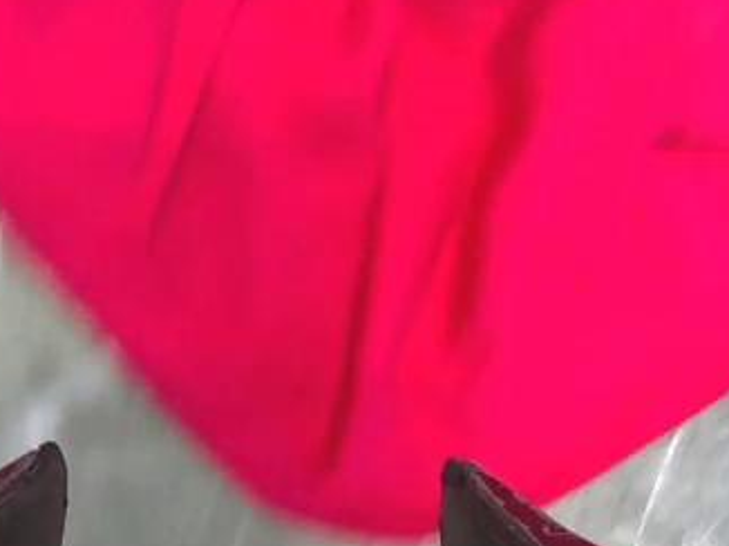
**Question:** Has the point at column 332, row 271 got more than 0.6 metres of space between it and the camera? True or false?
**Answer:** false

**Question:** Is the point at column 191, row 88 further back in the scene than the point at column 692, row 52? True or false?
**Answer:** false

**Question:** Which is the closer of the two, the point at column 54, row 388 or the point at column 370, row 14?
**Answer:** the point at column 54, row 388

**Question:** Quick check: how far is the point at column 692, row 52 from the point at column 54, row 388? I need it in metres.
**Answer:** around 0.296 metres

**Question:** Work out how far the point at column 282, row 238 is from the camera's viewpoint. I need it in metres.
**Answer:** around 0.296 metres

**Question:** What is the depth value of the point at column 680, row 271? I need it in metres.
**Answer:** around 0.392 metres

